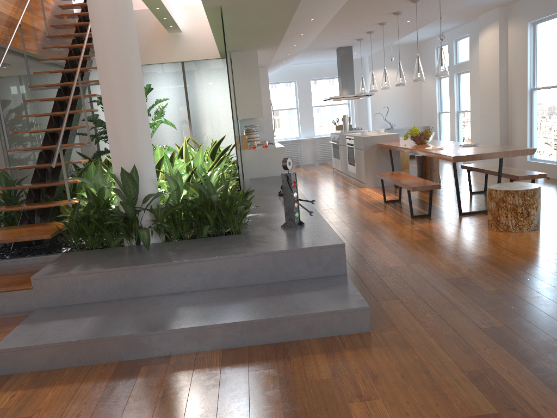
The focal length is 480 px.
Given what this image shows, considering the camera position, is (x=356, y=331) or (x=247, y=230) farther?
(x=247, y=230)

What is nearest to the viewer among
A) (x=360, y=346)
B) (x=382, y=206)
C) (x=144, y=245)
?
(x=360, y=346)

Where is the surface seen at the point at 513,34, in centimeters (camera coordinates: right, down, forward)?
(381, -284, 783)

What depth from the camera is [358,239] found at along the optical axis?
4.76m

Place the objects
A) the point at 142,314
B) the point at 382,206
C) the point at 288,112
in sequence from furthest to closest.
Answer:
the point at 288,112
the point at 382,206
the point at 142,314

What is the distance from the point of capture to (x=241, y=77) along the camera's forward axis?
284 inches

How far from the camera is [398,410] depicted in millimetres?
2018

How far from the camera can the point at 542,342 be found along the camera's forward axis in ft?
8.10

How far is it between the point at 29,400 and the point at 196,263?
1.23 meters

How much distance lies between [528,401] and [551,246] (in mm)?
2396

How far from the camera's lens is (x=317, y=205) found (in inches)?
266

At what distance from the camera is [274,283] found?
3.26 metres

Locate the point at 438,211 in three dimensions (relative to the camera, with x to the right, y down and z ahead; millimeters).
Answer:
(1872, 35, 5655)

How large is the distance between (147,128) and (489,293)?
2.75 meters

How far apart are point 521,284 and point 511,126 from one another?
5.74 meters

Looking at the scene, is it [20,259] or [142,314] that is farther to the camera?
[20,259]

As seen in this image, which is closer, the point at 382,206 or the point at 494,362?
the point at 494,362

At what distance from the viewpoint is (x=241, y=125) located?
9.81 m

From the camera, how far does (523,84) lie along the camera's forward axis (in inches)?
303

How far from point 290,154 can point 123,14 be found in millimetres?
9035

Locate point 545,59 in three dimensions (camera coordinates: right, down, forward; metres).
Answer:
(4.02, -2.26, 7.26)

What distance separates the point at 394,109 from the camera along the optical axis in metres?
12.0

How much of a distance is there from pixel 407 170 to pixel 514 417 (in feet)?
26.5
